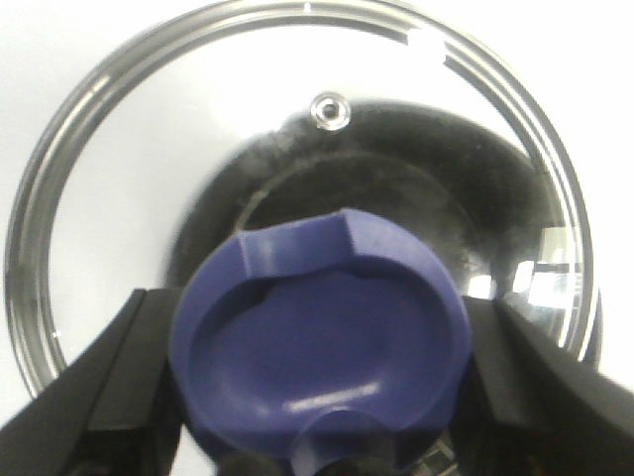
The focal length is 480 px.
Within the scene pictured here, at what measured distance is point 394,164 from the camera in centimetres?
25.3

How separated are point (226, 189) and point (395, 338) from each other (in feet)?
0.58

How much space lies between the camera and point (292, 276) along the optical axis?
0.264 ft

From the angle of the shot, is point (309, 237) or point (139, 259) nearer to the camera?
point (309, 237)

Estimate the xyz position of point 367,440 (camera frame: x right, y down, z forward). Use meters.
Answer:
(0.008, 0.038, 0.082)

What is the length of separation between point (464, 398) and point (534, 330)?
0.059 ft

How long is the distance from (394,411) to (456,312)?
0.065ft

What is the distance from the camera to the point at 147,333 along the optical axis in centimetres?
9.0

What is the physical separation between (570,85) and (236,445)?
0.26 metres

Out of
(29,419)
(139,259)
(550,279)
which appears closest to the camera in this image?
(29,419)

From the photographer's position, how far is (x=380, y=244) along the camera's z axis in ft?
0.26

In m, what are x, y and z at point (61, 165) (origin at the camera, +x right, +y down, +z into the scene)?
(-0.132, -0.026, 0.252)

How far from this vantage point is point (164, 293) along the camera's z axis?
10.3 centimetres

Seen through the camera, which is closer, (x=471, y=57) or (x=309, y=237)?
(x=309, y=237)

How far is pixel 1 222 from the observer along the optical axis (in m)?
0.26

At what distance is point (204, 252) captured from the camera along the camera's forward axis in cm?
25.3

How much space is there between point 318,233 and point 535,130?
0.22m

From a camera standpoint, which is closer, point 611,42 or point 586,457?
point 586,457

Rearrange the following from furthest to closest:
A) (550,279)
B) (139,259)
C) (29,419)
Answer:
(139,259), (550,279), (29,419)

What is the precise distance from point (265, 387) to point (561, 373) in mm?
49

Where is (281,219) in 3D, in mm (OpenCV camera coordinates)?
(-18, 2, 245)

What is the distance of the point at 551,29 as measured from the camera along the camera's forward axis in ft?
0.86

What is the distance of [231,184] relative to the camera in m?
0.25
